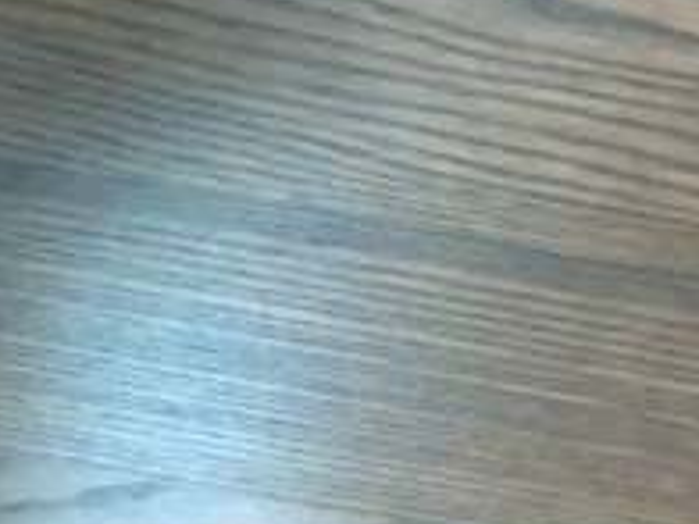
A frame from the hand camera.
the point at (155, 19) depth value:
26 centimeters
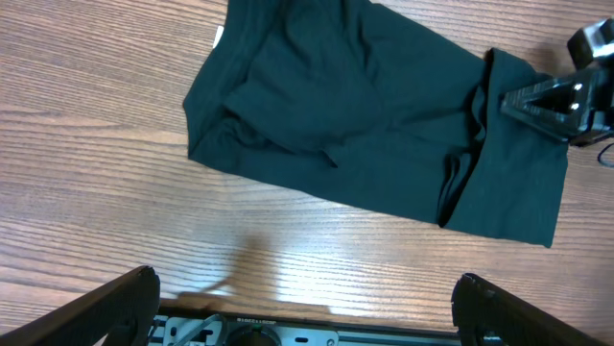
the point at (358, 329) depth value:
41 centimeters
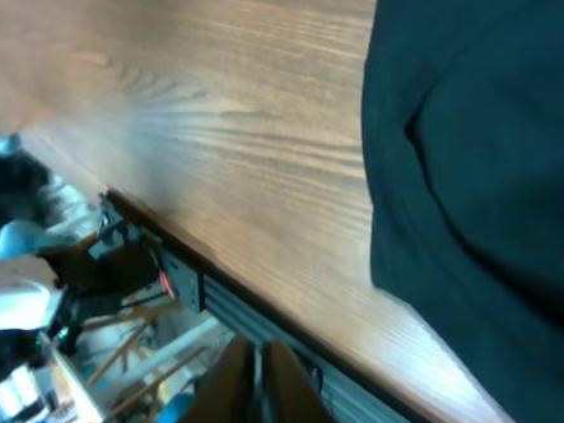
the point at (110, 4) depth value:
44 centimeters
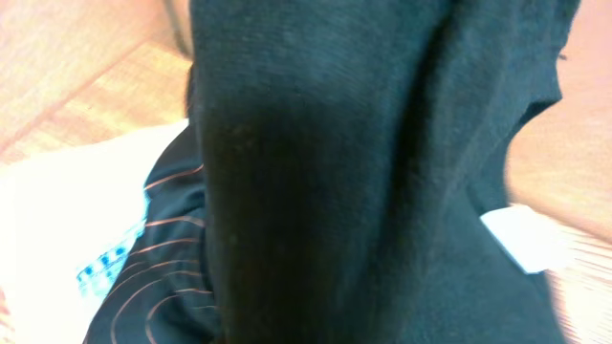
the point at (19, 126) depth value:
29 centimeters
